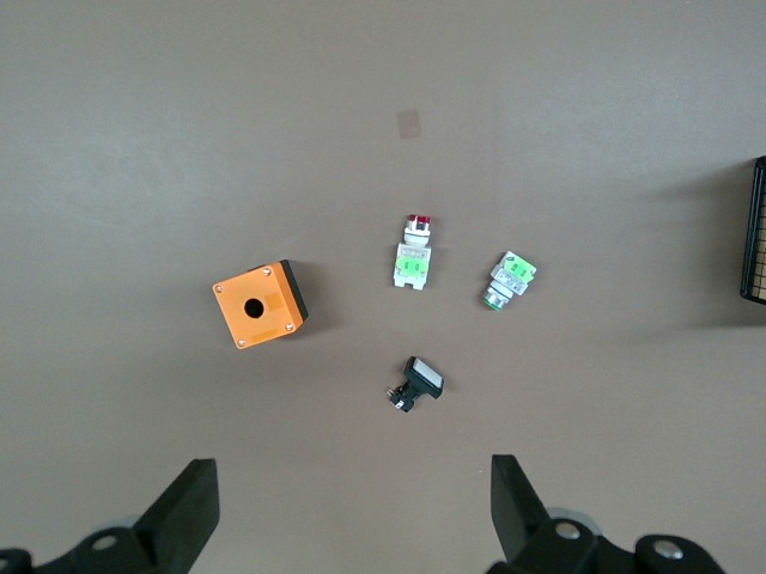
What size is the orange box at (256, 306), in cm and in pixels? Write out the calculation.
Real size ≈ 8.5 cm
Edges: (226, 318), (298, 291)
Apparent size = √((298 − 226)² + (318 − 291)²) = 77 px
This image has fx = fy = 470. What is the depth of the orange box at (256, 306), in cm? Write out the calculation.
Distance = focal length × real size / apparent size = 470 × 8.5 / 77 = 51.9 cm
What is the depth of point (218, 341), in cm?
57.4
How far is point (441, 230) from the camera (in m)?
0.532
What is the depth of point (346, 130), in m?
0.517
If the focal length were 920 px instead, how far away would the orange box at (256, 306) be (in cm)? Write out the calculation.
Distance = focal length × real size / apparent size = 920 × 8.5 / 77 = 101.6 cm
